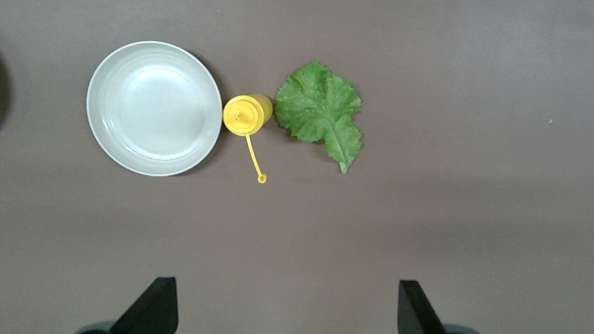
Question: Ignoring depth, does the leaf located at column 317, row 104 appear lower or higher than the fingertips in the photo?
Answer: Higher.

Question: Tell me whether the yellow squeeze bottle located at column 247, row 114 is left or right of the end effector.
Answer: Left.

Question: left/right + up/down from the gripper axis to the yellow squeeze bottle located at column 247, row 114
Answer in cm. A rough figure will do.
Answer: Left: 6 centimeters / up: 7 centimeters.

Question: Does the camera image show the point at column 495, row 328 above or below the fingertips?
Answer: Below.

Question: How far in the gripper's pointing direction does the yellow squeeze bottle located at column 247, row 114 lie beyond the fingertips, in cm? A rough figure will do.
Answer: Around 28 centimeters.

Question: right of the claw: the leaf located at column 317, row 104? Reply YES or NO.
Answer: YES.

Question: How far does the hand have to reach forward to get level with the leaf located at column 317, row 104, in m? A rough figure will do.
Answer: Around 0.42 meters.

